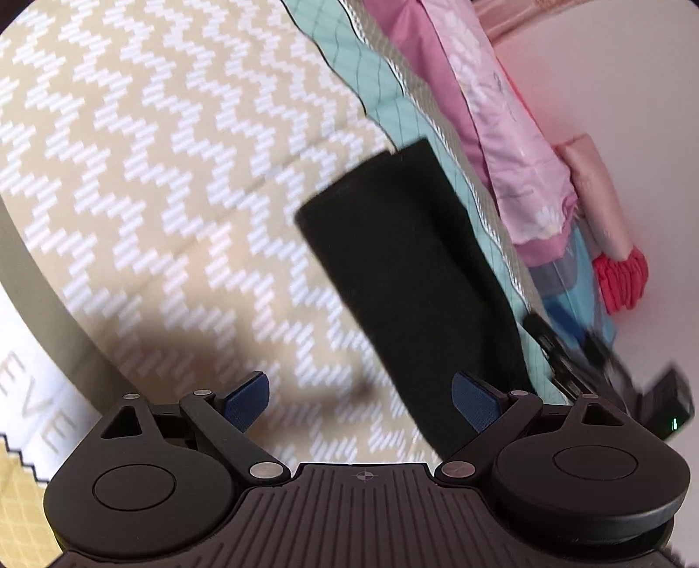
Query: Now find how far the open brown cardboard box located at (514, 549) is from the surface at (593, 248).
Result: This photo doesn't show any open brown cardboard box.
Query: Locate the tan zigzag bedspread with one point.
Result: (153, 175)
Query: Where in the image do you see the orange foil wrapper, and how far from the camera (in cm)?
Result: I don't see the orange foil wrapper anywhere in the frame.
